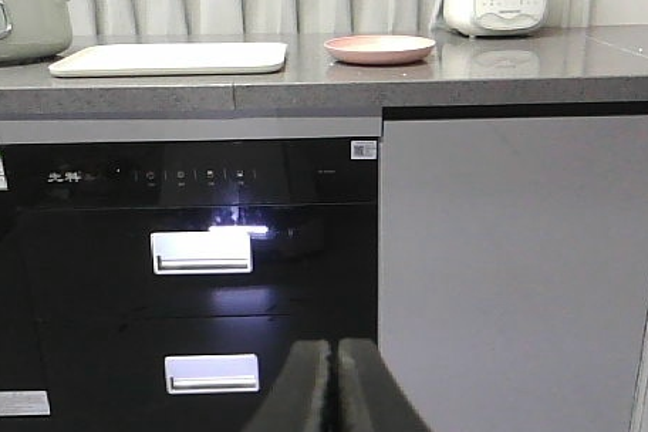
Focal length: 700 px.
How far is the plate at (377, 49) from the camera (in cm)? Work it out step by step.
Real size: about 18.1 cm
Endpoints: (327, 49), (431, 49)
Size in the image = 431 - 327 = 104 px
Distance from the camera = focal length * real size / size in the image = 700 * 18.1 / 104 = 121.8 cm
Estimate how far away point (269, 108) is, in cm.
106.4
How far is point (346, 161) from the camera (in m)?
1.101
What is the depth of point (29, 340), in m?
1.218
